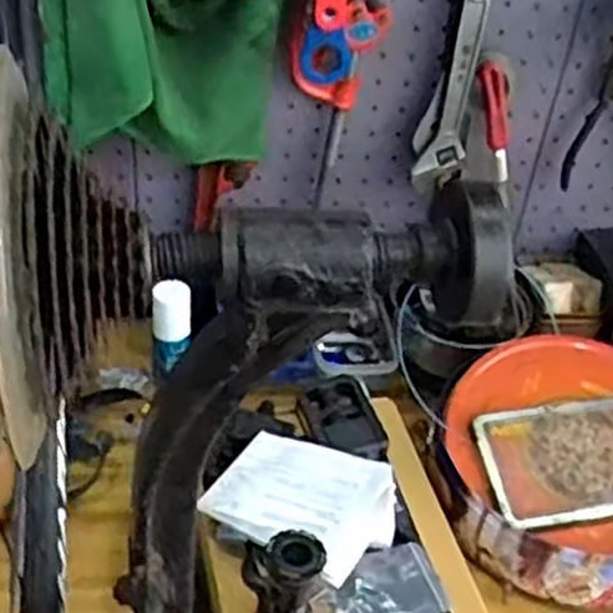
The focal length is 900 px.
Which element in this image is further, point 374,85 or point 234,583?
point 374,85

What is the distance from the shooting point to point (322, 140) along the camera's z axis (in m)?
0.971

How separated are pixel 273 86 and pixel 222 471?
40.2 centimetres

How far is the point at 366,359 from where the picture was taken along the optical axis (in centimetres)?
105.7

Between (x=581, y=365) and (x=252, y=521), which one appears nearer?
(x=252, y=521)

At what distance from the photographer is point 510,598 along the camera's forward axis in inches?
33.18

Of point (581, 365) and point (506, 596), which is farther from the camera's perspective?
point (581, 365)

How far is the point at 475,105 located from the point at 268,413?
376 millimetres

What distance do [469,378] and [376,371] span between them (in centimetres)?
12.0

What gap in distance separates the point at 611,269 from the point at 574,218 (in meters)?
0.076

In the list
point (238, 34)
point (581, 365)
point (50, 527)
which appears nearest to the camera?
point (50, 527)

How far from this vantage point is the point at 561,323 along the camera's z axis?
3.322 ft

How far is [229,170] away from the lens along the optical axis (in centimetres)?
99.1

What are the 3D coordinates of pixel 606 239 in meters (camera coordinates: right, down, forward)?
(0.349, -0.078, 1.042)

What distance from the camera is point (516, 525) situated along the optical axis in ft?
2.661

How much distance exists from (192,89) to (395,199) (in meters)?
0.273

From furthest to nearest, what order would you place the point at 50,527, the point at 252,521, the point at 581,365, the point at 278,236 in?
1. the point at 581,365
2. the point at 252,521
3. the point at 50,527
4. the point at 278,236

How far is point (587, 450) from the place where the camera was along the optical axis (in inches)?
35.18

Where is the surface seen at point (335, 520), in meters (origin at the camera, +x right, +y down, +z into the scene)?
(0.024, 0.179, 0.746)

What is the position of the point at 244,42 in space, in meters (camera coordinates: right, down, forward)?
(-0.058, -0.247, 0.849)

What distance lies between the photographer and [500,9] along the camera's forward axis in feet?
2.969

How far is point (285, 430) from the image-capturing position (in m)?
0.879

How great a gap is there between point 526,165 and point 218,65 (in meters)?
0.387
